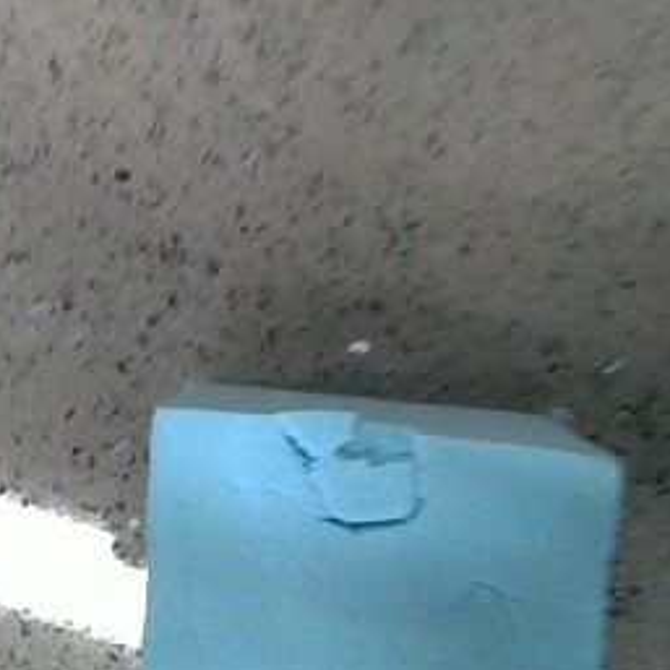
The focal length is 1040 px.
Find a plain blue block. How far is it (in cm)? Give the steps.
Pixel: (379, 611)
Endpoints: (147, 617), (602, 644)
Apparent span = sqrt((602 - 147)^2 + (644 - 617)^2) = 456 px
True span ≈ 5.3 cm
Depth = focal length * true span / apparent span = 1040 * 5.3 / 456 = 12.1 cm
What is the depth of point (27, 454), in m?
0.19
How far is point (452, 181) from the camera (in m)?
0.19
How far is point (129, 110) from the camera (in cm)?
19.3
